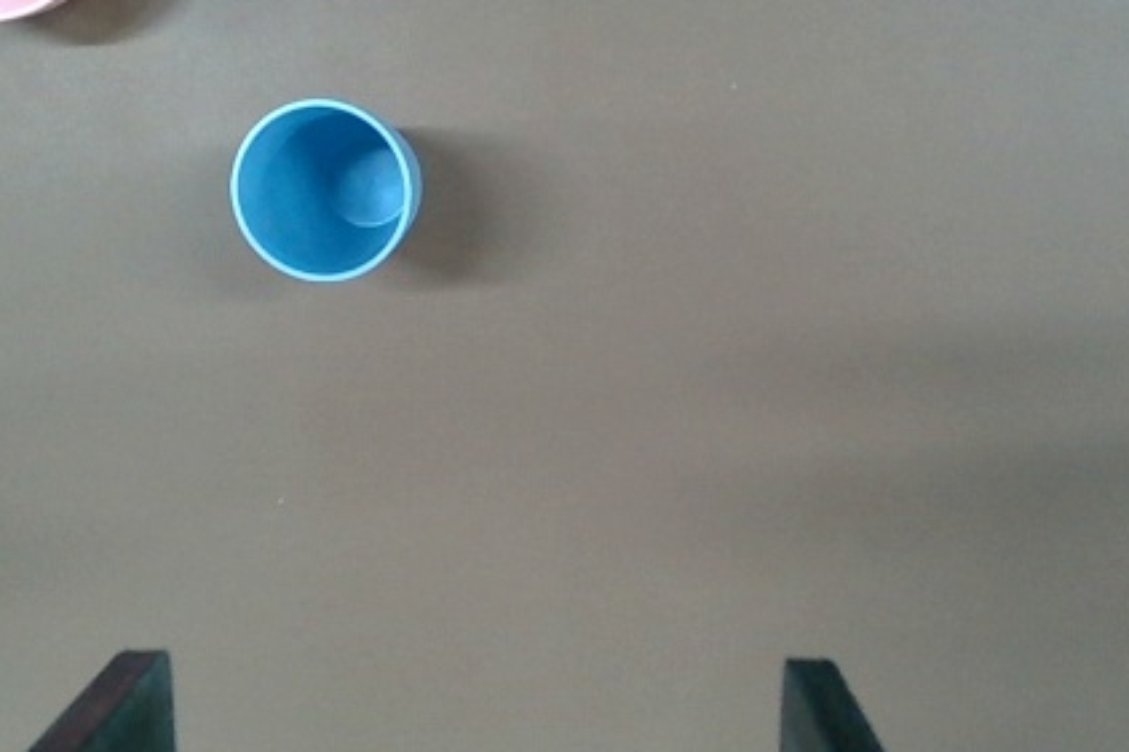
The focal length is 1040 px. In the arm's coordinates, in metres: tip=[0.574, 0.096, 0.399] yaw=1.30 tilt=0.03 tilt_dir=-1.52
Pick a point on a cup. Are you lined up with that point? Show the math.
Cup: at (325, 188)
Where the gripper would land: (549, 323)
Error right in the picture ≈ -0.117 m
Error up in the picture ≈ 0.074 m
Picture right, in the arm's axes = (cos(yaw), sin(yaw)) = (cos(1.30), sin(1.30)) = (0.267, 0.964)
Picture up, in the arm's axes = (-sin(yaw), cos(yaw)) = (-0.964, 0.267)
Move = error right * picture right + error up * picture up = -0.117 * (0.267, 0.964) + 0.074 * (-0.964, 0.267) = (-0.103, -0.093) m
New position = tip + move = (0.574, 0.096) + (-0.103, -0.093) = (0.471, 0.003) m
Length of the move = sqrt((-0.103)^2 + (-0.093)^2) = 0.139 m
Lined up (within 0.02 m)? 0.139 >= 0.02, so no
